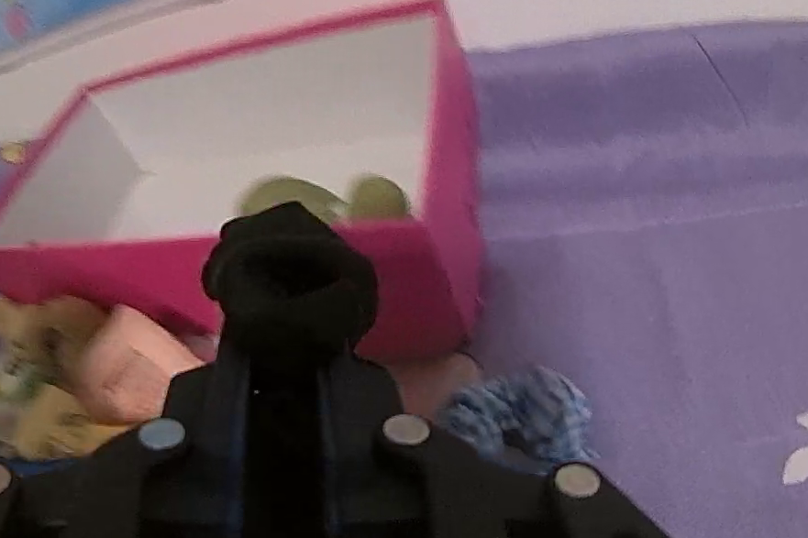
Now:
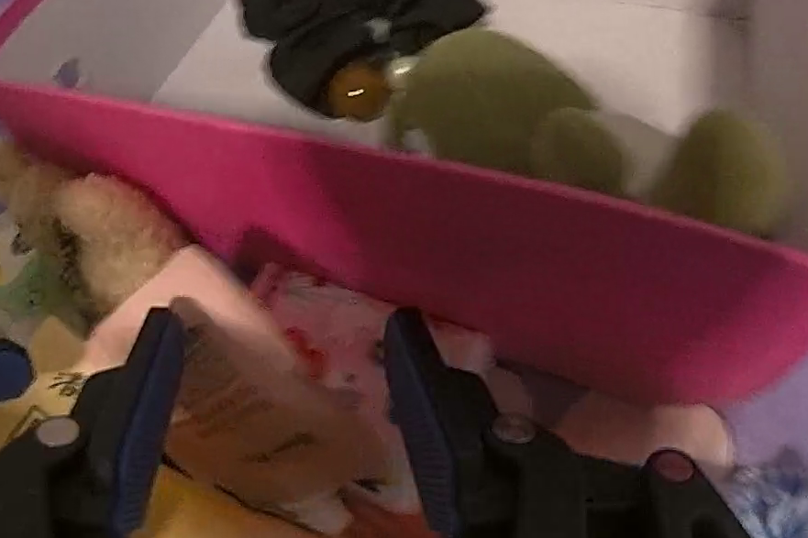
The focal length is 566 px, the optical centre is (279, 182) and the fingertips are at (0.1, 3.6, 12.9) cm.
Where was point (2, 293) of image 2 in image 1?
[8, 394]
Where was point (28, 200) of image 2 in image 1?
[22, 326]
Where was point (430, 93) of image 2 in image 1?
[254, 213]
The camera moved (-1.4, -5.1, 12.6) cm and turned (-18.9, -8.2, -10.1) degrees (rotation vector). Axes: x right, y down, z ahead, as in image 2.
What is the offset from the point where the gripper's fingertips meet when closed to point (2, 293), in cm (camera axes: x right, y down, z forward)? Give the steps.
Same point in image 1: (8, 394)
Lens distortion: too large to triangulate
Depth ~ 21.7 cm
Right of the camera ~ -11.8 cm
Down from the camera ~ 4.7 cm
Offset = (right, down, depth) - fingertips = (-11.8, 4.7, 21.7) - (0.1, 3.6, 12.9) = (-11.9, 1.1, 8.8) cm
Between the fingers? no
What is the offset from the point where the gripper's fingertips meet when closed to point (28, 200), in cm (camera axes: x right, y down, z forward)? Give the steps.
Same point in image 1: (22, 326)
Lens distortion: too large to triangulate
Depth ~ 19.9 cm
Right of the camera ~ -9.5 cm
Down from the camera ~ 0.7 cm
Offset = (right, down, depth) - fingertips = (-9.5, 0.7, 19.9) - (0.1, 3.6, 12.9) = (-9.6, -2.9, 7.0) cm
Between the fingers? no
